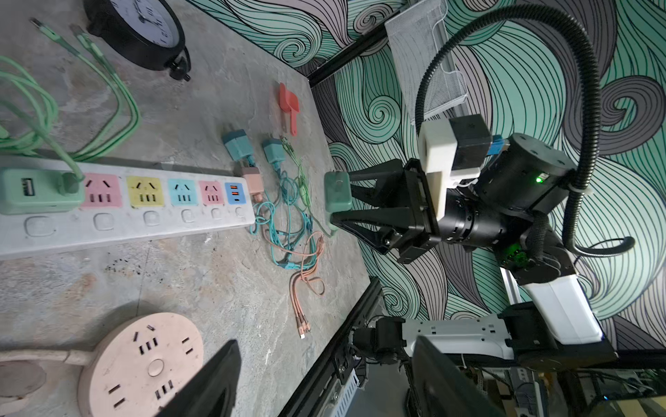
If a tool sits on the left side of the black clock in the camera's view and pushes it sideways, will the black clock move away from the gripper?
no

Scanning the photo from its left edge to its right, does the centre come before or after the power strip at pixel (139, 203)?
after

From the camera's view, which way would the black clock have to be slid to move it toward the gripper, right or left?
right

